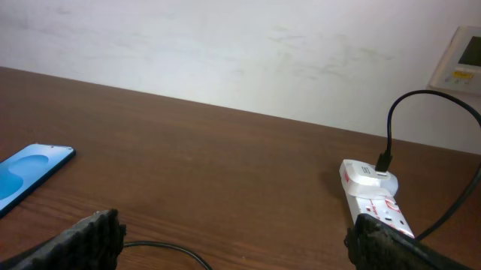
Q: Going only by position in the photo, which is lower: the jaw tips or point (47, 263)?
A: point (47, 263)
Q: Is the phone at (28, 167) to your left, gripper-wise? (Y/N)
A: Y
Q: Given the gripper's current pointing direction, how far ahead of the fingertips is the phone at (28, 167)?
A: 21.6cm
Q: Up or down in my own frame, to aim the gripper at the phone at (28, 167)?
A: down
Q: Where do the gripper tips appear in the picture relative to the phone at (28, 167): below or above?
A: below
